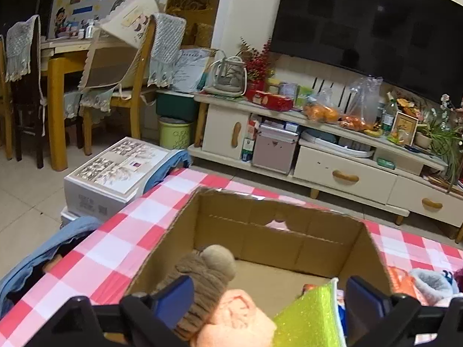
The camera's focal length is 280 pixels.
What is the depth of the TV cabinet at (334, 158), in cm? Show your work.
True size ≈ 34.7 cm
Edge pixels: (325, 192), (344, 128)
Size in the image = √((344 - 325)² + (192 - 128)²) = 67 px
Distance from the camera = focal length × true size / size in the image = 280 × 34.7 / 67 = 145.0 cm
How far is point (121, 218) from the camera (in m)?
0.397
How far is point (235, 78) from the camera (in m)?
1.427
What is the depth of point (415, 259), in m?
0.465
